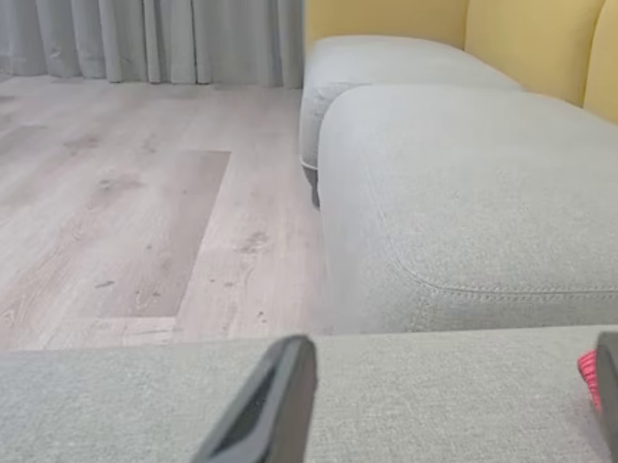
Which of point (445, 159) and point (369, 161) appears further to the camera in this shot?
point (369, 161)

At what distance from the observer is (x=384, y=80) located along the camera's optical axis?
1.63 metres

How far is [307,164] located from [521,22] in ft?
2.65

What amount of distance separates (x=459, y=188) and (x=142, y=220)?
112.9cm

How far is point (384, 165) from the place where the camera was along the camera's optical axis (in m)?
0.92

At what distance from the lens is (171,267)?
148.9 cm

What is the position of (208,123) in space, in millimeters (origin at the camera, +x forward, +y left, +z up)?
(2797, 359, 397)

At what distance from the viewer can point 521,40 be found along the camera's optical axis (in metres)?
2.05

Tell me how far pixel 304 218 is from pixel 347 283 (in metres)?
0.98

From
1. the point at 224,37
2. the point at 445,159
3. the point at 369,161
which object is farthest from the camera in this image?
the point at 224,37

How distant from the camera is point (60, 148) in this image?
2.38 m

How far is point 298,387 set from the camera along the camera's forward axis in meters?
0.10

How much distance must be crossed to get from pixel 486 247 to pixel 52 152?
1.95 m

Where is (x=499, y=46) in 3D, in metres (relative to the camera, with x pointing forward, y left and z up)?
(2.263, -0.618, 0.604)

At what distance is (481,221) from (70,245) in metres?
1.12

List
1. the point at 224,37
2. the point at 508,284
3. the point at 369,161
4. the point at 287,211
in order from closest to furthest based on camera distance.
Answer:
1. the point at 508,284
2. the point at 369,161
3. the point at 287,211
4. the point at 224,37

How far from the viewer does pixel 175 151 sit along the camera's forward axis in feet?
7.86

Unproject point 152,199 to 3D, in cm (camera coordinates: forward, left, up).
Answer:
(189.2, 38.2, 7.5)

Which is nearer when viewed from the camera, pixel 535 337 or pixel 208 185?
pixel 535 337

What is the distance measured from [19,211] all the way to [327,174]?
2.754 ft

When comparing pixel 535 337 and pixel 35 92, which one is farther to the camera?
pixel 35 92

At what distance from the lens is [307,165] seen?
1833 millimetres

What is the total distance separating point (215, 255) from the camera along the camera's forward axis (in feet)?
5.09
